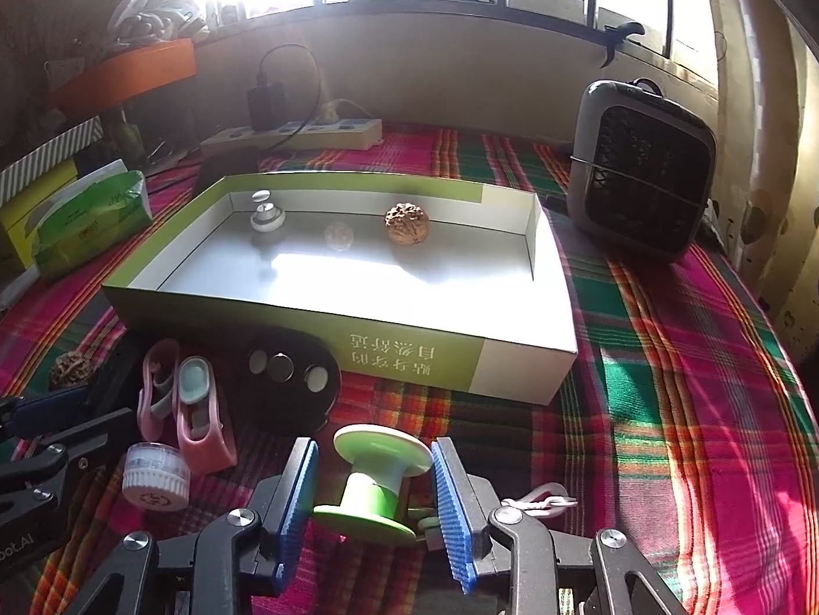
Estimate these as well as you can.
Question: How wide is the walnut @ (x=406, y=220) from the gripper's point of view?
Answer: 2.7 centimetres

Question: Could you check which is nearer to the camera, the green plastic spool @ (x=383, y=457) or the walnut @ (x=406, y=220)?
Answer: the green plastic spool

